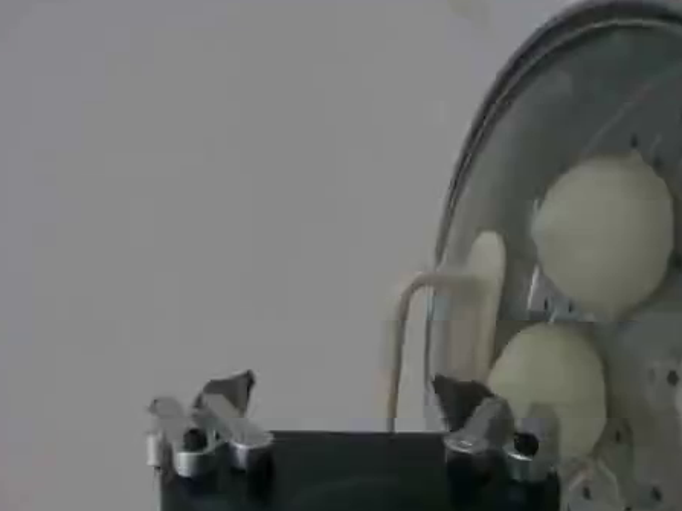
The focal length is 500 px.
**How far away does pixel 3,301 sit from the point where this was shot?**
about 49.9cm

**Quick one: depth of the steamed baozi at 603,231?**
about 23.3cm

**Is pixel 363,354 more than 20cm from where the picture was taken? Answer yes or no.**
yes

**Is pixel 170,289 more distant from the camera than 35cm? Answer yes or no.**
yes

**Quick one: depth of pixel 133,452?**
about 51.8cm

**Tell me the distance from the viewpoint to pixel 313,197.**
about 52.8cm

